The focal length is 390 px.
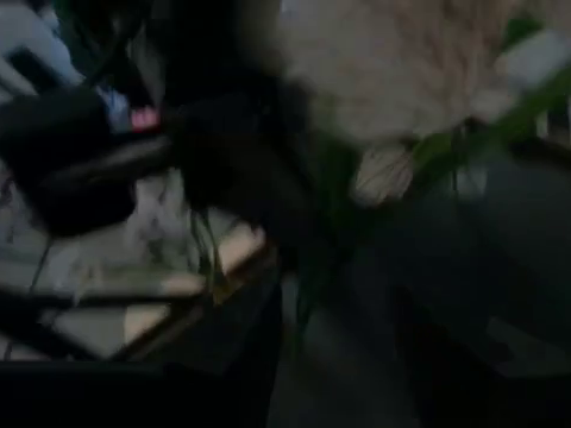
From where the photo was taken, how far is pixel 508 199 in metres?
0.497

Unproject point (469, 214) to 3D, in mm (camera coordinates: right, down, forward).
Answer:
(249, 1, 513)

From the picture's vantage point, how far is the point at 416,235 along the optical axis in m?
0.533

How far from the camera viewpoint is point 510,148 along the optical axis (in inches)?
21.98

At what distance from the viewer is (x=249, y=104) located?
159 mm

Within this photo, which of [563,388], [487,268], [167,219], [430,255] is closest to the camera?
[563,388]

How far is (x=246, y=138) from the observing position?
0.507 feet

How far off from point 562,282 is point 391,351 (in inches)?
7.61

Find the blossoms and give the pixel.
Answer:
[395,71]

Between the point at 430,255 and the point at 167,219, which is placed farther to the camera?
the point at 430,255

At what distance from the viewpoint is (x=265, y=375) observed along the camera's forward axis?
80 millimetres

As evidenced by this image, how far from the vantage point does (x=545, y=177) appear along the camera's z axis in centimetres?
49.2

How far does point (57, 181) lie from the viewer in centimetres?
15.7

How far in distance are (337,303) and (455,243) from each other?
174mm

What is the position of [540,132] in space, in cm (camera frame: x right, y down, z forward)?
(36.4, -11.6, 53.5)

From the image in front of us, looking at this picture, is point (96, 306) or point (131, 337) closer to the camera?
point (96, 306)

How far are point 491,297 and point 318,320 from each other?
217mm

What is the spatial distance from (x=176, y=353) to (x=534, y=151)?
60.7cm
